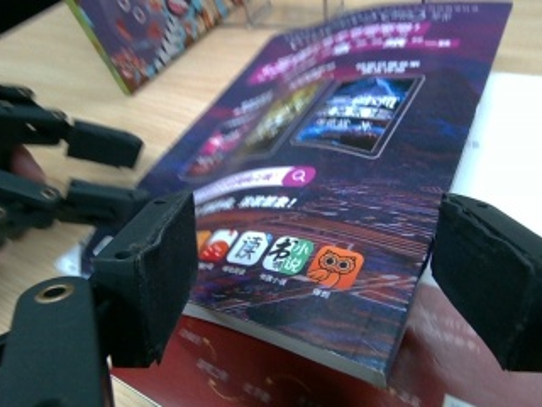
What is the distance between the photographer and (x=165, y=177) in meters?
0.23

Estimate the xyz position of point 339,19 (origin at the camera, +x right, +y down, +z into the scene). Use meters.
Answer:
(0.051, -0.136, 0.269)

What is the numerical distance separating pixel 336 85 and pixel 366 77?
1.7 centimetres

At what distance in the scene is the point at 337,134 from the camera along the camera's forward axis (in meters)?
0.17

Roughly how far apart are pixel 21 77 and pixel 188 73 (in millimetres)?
187

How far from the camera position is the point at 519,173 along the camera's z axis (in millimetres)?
149

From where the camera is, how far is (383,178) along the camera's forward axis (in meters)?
0.14

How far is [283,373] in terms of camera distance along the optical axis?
0.11 metres

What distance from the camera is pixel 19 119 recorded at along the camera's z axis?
0.19m

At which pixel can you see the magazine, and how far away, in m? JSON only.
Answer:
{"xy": [332, 170], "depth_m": 0.158}

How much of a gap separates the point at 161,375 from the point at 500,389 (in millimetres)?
102

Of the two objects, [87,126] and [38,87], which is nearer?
[87,126]

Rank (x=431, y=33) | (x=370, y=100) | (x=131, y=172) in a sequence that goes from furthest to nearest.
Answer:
1. (x=131, y=172)
2. (x=431, y=33)
3. (x=370, y=100)

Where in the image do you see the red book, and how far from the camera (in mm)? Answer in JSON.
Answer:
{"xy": [265, 373], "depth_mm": 114}

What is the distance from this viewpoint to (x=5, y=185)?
15.8cm

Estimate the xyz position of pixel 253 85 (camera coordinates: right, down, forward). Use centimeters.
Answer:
(-1.3, -8.5, 26.7)

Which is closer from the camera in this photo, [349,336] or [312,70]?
[349,336]

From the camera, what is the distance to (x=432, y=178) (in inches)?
5.10

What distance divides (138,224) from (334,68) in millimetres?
179
